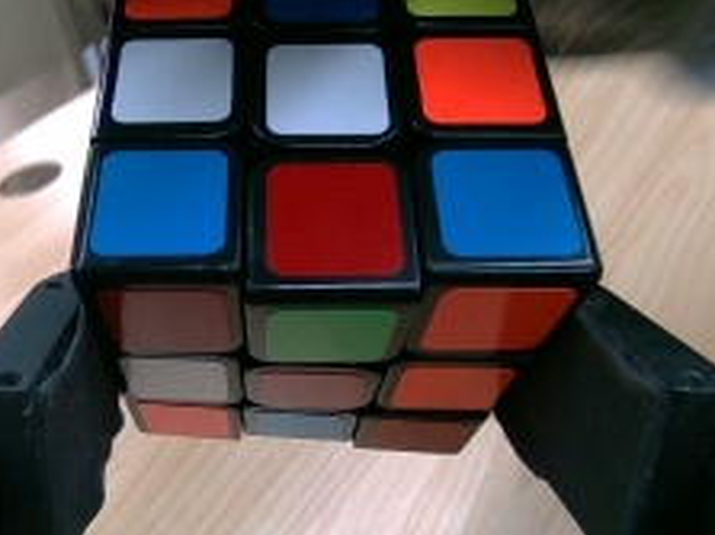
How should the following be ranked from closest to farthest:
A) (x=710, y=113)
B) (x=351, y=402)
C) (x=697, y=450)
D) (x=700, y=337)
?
1. (x=697, y=450)
2. (x=351, y=402)
3. (x=700, y=337)
4. (x=710, y=113)

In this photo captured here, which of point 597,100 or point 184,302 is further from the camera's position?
point 597,100

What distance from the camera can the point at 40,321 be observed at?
0.080 m

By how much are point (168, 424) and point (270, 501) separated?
5.15 inches

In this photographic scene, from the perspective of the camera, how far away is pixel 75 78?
1.862 metres

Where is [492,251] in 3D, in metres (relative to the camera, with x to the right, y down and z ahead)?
(0.015, -0.002, 0.083)

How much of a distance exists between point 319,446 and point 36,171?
346 mm

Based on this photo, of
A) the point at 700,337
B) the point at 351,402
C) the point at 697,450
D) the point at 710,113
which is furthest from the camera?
the point at 710,113

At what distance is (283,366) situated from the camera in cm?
9.4

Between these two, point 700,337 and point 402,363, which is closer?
point 402,363

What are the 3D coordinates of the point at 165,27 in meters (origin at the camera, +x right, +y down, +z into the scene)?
(-0.026, -0.032, 0.092)

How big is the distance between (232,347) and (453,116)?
0.040 metres

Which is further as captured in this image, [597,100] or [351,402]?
[597,100]

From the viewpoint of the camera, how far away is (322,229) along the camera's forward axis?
8.3cm

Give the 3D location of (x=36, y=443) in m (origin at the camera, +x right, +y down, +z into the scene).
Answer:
(-0.033, 0.018, 0.067)

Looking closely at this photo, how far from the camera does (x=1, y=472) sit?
0.221 ft

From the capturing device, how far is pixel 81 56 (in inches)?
73.79

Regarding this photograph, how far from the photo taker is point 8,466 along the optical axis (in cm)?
6.7

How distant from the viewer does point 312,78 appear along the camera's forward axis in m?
0.091

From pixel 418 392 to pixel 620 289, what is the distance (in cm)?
23.0

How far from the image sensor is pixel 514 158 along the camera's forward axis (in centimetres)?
8.9

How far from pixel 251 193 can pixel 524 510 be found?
17.7cm
